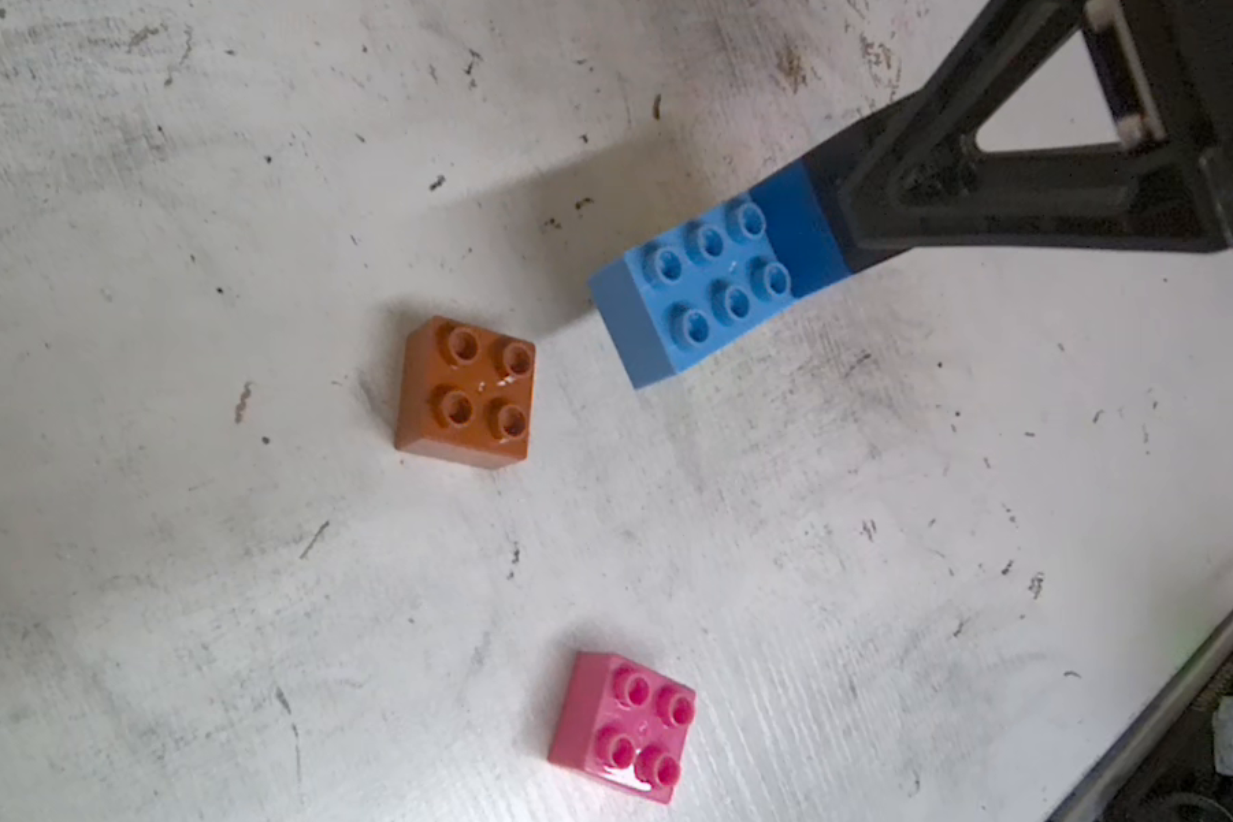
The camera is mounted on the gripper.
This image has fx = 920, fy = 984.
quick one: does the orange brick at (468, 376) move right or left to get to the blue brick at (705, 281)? right
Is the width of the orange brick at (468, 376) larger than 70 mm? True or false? false
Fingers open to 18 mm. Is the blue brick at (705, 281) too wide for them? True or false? true
